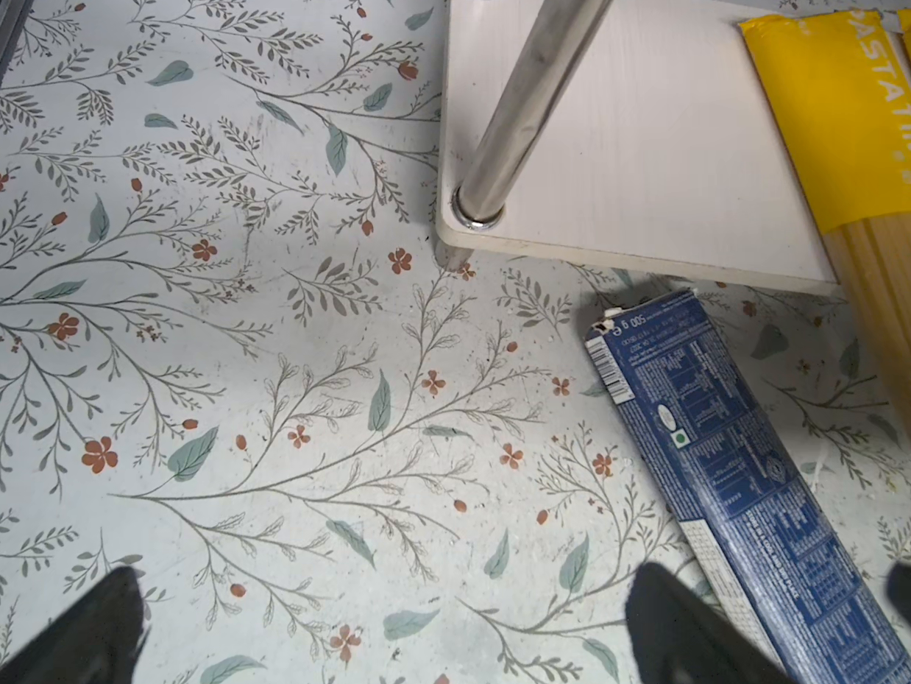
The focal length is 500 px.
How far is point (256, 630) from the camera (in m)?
0.26
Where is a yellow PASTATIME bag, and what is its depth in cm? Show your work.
Location: (857, 135)
Edge pixels: (813, 17), (888, 213)
Span in the image = √((888 - 813)² + (213 - 17)²) = 210 px
Real span ≈ 13.2 cm
Depth = focal length × real span / span in the image = 500 × 13.2 / 210 = 31.4 cm
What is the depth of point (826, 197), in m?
0.29
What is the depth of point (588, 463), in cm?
30.7
